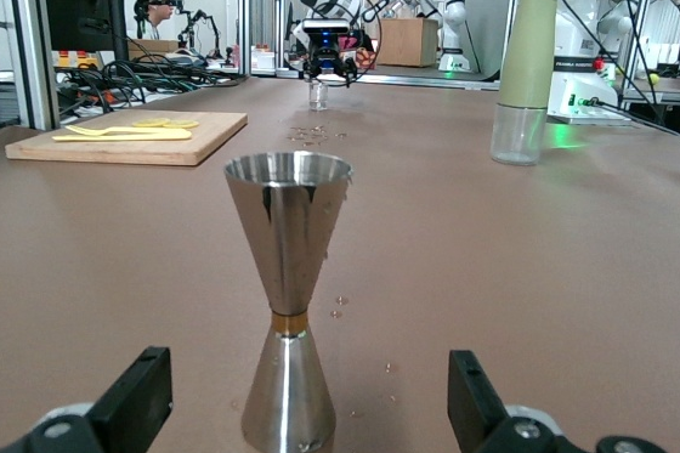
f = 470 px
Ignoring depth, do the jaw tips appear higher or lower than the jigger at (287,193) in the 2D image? Lower
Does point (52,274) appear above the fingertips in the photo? Yes
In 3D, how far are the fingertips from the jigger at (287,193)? About 2.3 in
